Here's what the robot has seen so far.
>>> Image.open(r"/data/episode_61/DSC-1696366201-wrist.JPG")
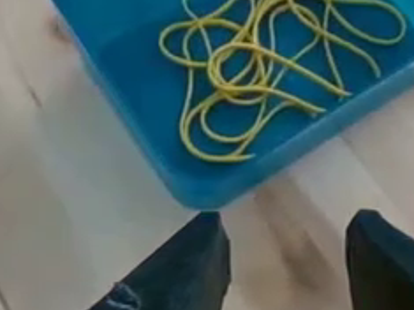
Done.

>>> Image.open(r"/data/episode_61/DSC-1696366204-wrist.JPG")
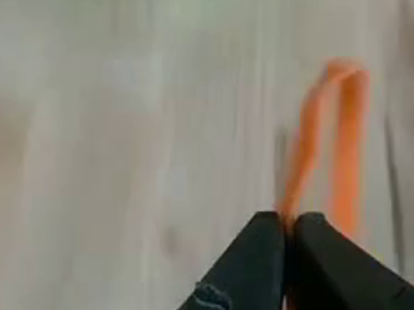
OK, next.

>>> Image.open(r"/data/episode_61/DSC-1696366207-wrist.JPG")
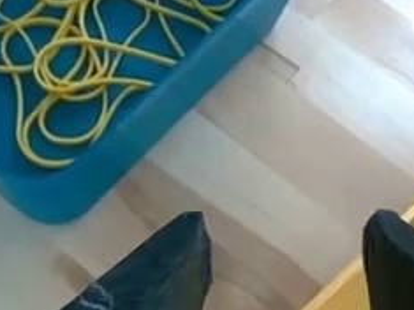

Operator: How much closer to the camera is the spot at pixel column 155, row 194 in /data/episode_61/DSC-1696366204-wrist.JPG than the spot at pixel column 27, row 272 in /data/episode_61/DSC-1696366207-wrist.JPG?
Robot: 3.4 centimetres
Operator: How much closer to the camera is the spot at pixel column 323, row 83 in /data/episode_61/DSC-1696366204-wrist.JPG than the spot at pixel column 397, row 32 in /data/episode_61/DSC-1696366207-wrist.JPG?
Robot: 9.0 centimetres
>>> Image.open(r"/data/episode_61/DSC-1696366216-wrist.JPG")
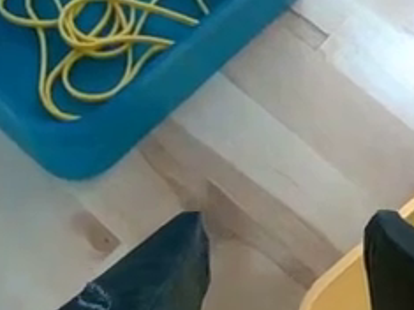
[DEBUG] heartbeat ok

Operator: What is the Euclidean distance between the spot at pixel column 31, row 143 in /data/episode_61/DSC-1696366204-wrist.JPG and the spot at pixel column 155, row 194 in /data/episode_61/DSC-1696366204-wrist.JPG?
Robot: 4.7 centimetres
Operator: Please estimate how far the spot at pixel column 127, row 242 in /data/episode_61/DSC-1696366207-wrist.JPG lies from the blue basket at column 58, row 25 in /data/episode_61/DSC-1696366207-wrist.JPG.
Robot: 11.2 centimetres
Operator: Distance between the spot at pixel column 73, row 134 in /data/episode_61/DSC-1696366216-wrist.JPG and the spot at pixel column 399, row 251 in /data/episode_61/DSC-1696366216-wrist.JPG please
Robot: 12.4 centimetres
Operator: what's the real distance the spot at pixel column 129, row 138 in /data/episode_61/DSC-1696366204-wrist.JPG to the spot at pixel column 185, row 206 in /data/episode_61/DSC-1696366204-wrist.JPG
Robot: 3.3 centimetres
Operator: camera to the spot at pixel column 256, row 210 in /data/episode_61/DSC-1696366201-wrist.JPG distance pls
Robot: 27.4 centimetres
